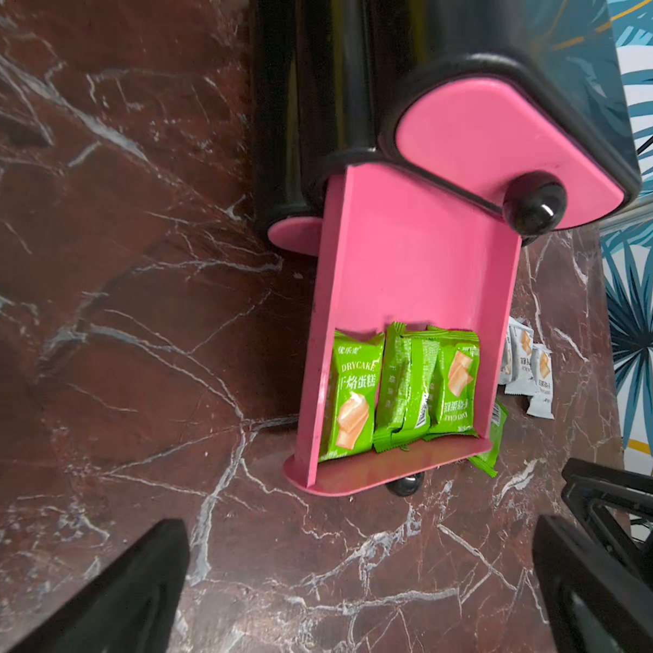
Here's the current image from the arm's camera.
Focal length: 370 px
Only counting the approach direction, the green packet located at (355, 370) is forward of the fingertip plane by 12.0 cm.
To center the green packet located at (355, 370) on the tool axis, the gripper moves 0.2 cm left and 3.3 cm down.
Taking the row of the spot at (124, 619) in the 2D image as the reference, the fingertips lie above it.
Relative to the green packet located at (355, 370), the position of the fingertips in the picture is lower.
